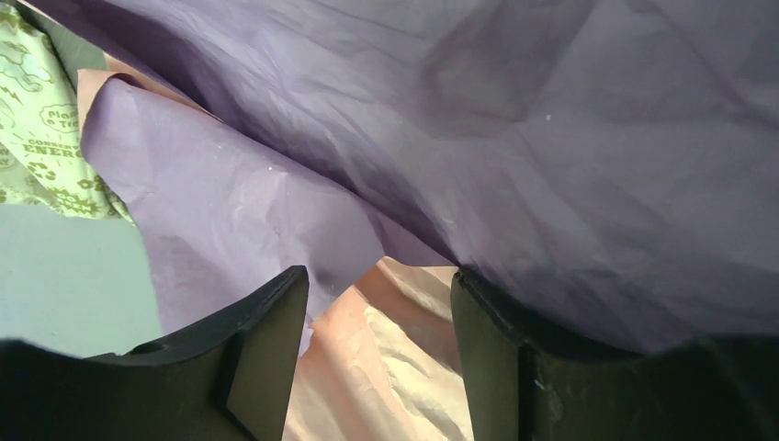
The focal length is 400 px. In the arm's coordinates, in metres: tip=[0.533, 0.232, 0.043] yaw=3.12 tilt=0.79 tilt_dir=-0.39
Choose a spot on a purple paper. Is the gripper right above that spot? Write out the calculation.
Purple paper: pixel (550, 129)
Spot straight below the gripper: (391, 262)
Error right in the image: about 0.046 m
Error up in the image: about 0.065 m
Image right, in the arm's axes = (cos(yaw), sin(yaw)) = (cos(3.12), sin(3.12)) = (-1.000, 0.022)
Image up, in the arm's axes = (-sin(yaw), cos(yaw)) = (-0.022, -1.000)
Move = error right * image right + error up * image up = 0.046 * (-1.000, 0.022) + 0.065 * (-0.022, -1.000) = (-0.047, -0.064) m
Goal = tip + move = (0.533, 0.232) + (-0.047, -0.064) = (0.486, 0.168) m
Length of the move = sqrt((-0.047)^2 + (-0.064)^2) = 0.079 m
Lined up (within 0.02 m)? 0.079 >= 0.02, so no
